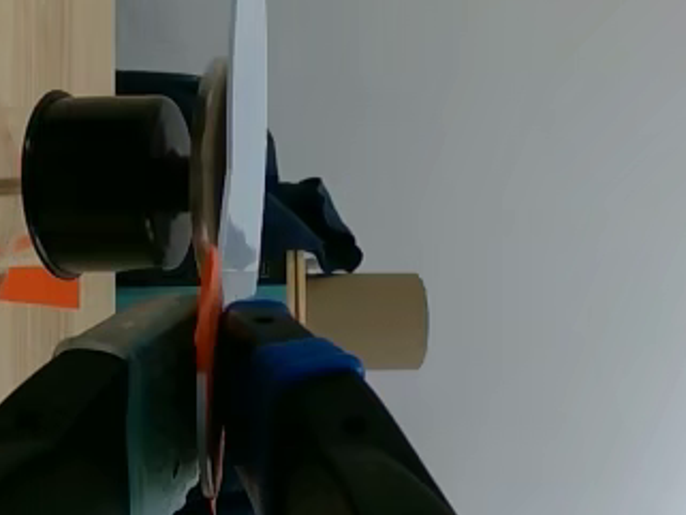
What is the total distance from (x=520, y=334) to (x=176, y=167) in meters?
1.179

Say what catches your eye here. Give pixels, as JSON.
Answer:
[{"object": "thin red strip", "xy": [208, 334]}]

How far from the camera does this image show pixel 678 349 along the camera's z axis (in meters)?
1.287

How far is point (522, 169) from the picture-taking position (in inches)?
44.64

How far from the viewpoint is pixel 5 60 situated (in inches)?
15.62

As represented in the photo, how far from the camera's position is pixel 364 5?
1028 millimetres

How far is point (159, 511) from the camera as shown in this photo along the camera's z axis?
0.351ft

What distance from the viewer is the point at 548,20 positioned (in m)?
1.028

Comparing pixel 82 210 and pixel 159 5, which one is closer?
pixel 82 210

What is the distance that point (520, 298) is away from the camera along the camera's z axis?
4.115 feet

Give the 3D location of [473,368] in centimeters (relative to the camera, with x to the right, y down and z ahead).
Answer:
(20.7, 17.9, 134.6)

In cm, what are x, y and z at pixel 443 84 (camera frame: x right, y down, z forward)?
(12.5, -21.7, 107.6)

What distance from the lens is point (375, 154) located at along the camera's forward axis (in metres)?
1.133

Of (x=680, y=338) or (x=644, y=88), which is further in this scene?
(x=680, y=338)

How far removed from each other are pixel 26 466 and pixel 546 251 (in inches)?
45.96

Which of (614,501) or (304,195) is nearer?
(304,195)

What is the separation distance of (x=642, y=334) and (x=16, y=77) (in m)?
1.081

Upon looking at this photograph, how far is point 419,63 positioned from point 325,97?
4.96 inches
